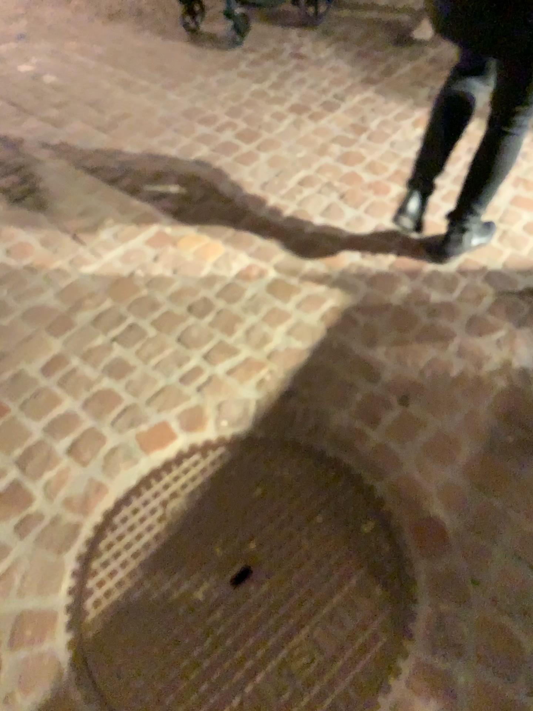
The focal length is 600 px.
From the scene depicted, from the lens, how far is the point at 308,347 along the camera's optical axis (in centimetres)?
172

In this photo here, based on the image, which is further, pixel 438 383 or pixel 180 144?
pixel 180 144

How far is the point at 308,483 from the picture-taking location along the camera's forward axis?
1420mm

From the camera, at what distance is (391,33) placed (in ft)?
10.4

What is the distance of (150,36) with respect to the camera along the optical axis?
3.26 m

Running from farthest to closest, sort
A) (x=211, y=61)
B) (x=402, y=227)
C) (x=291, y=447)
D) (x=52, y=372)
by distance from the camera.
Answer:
(x=211, y=61), (x=402, y=227), (x=52, y=372), (x=291, y=447)

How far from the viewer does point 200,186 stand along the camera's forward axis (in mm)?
2338

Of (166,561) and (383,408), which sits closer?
(166,561)

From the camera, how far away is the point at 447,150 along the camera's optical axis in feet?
5.94

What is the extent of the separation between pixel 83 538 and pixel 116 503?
0.35 ft

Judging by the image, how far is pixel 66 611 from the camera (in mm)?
1256

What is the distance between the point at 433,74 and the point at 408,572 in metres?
2.45

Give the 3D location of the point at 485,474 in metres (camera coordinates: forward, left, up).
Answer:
(1.41, -0.52, -0.30)

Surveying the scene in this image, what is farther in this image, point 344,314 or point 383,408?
point 344,314

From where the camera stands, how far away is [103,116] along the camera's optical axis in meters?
2.70

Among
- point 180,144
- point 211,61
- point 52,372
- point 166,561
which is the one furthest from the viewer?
point 211,61

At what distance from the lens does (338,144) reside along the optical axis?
2504 millimetres

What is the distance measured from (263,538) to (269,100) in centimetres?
214

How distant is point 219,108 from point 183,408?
1.70m

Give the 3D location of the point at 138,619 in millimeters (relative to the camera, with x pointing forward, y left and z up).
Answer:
(1229, 259, -555)

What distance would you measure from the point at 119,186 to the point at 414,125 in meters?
1.27

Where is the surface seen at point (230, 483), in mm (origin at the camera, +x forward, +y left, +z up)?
(1435, 83, -323)

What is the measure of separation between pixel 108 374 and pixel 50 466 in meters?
0.31
